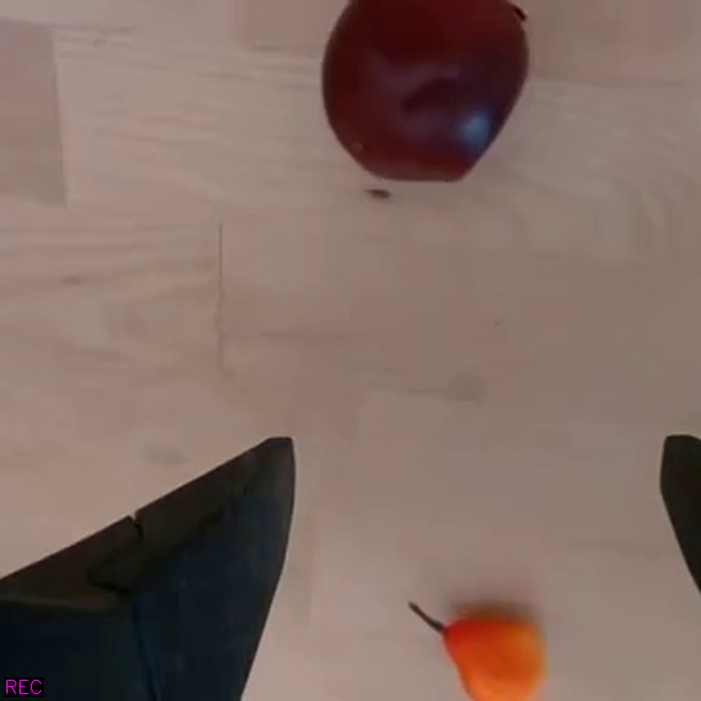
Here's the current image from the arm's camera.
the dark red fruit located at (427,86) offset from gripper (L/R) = Left: 0.008 metres
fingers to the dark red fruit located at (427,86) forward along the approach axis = 0.053 metres
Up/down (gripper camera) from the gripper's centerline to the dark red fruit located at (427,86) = Up
